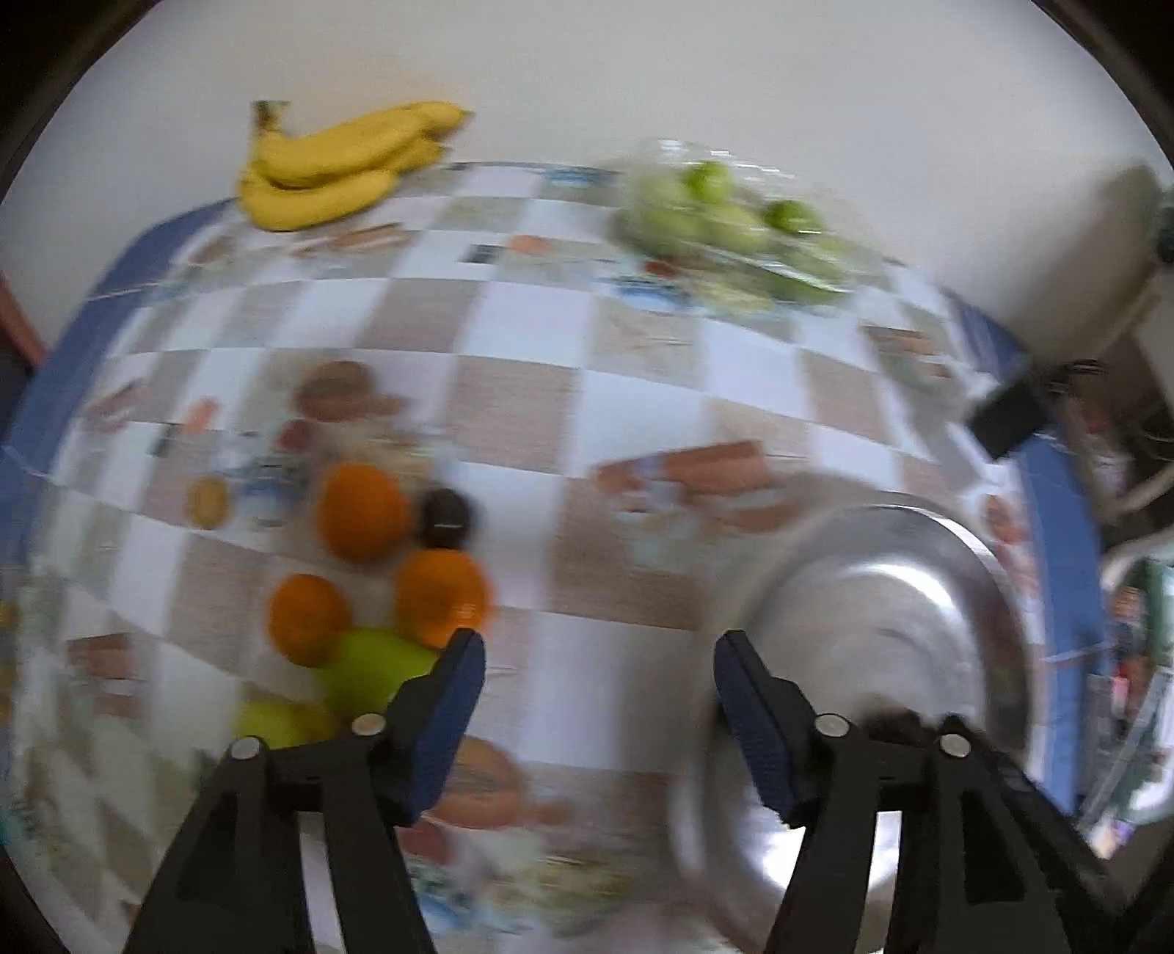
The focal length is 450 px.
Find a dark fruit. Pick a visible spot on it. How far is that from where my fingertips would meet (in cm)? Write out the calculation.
Where the fingertips would meet: pixel (594, 634), depth ≈ 13.1 cm
Dark fruit: pixel (446, 518), depth ≈ 17.3 cm
Forward = object depth - fingertip depth = 17.3 - 13.1 = 4.2 cm
Right of the fingertips ≈ -5.9 cm
Down from the fingertips ≈ -3.4 cm
Total distance = sqrt(forward^2 + right^2 + down^2) = sqrt(4.2^2 + (-5.9)^2 + (-3.4)^2) = 8.0 cm
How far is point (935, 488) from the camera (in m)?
0.232
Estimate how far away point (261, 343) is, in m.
0.215
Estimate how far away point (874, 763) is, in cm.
6.1
